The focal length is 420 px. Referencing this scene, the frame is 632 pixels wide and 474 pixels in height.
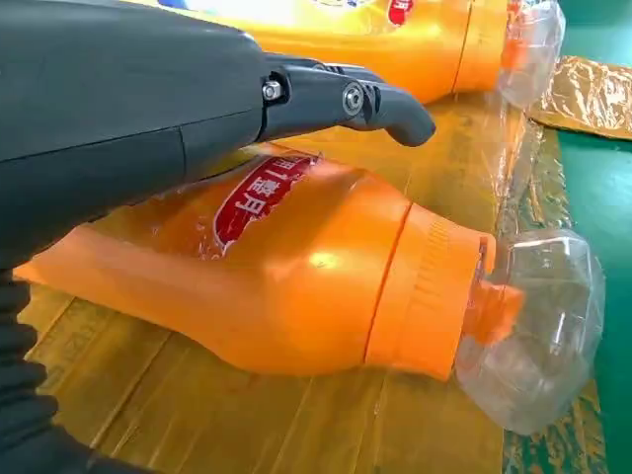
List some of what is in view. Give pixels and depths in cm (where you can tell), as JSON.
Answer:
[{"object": "clear cap", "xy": [537, 327]}, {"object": "bottle", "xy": [306, 286], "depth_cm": 11.3}]

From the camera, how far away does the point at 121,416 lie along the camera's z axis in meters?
0.135

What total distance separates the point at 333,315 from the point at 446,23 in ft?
0.709

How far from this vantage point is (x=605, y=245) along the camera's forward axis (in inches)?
7.70

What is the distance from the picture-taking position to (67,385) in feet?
0.464

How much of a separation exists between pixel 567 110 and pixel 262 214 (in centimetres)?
25.2

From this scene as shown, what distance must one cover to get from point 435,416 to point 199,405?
0.254 feet

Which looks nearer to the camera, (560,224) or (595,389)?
(595,389)

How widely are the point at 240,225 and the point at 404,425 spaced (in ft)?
0.270

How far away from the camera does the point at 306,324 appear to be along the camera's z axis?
113 millimetres

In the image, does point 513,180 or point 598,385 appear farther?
point 513,180

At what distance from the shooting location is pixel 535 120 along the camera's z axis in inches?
10.71

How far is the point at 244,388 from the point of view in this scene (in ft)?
0.467

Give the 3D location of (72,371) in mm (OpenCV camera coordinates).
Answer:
(-84, 47, 145)

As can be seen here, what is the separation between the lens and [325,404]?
5.47 inches

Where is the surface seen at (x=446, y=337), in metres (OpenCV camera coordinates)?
(0.034, 0.026, 0.110)

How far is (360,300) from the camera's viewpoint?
0.368 feet
